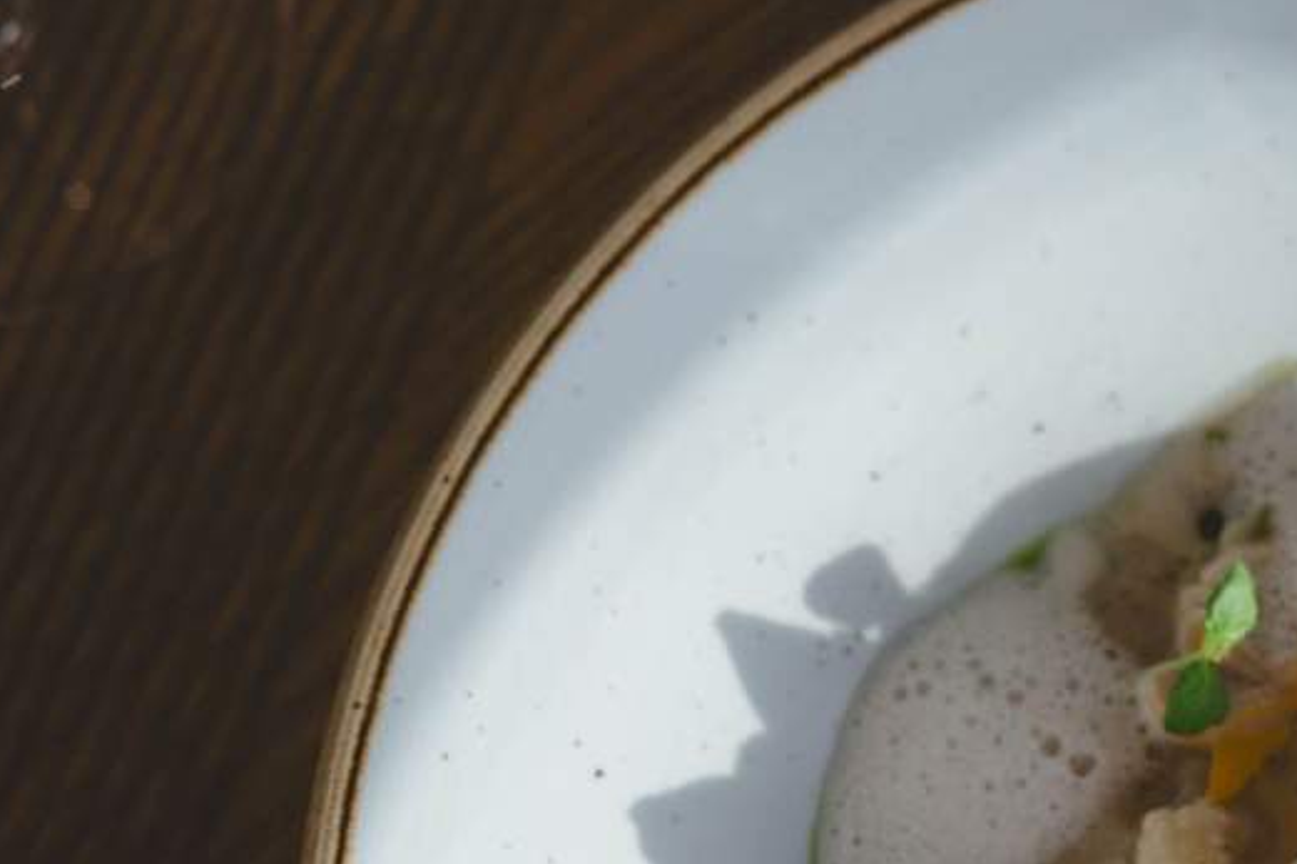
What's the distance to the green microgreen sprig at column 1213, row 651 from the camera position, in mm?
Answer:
About 457 mm.
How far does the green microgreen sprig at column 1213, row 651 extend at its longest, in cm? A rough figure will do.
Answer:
It's 2 cm long.
